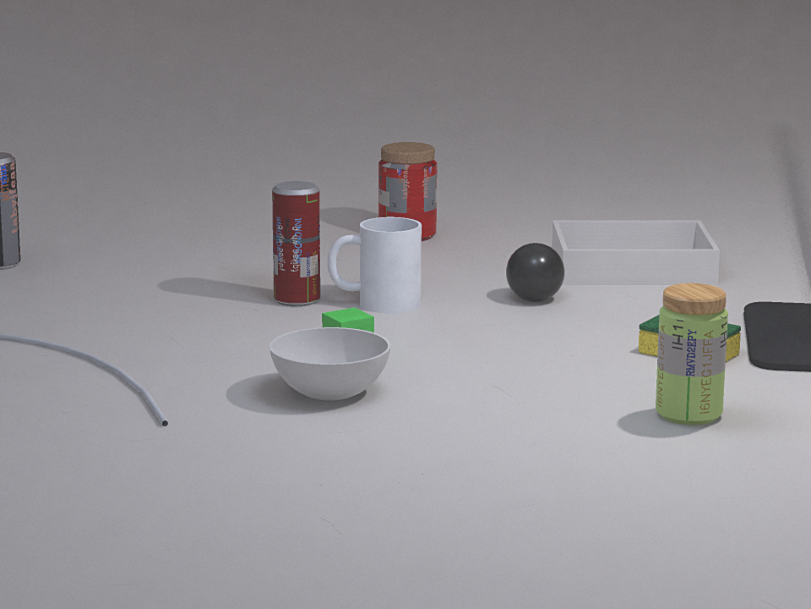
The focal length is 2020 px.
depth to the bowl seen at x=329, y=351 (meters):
2.03
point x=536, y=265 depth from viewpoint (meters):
2.26
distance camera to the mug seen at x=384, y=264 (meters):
2.23
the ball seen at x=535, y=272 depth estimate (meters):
2.26
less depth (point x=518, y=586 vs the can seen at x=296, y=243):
point x=518, y=586
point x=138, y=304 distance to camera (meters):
2.28
